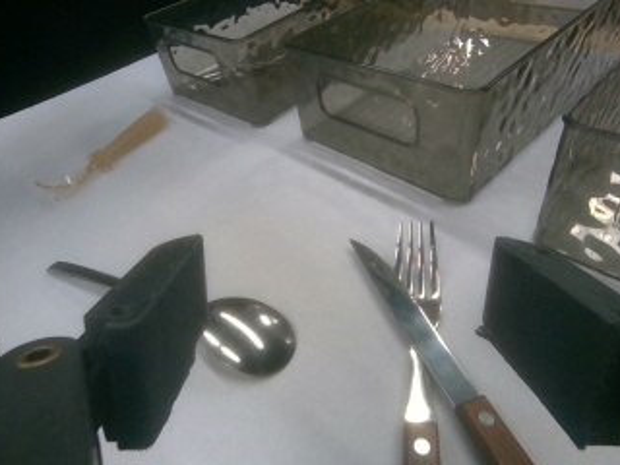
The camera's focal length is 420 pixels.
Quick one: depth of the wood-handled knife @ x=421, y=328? Roughly 7.8 inches.
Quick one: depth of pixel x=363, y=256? Roughly 9.3 inches.
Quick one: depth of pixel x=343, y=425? Roughly 7.0 inches.
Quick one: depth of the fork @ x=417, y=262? Roughly 9.2 inches.
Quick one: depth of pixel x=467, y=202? Roughly 10.4 inches.
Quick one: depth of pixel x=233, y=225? Roughly 11.0 inches.
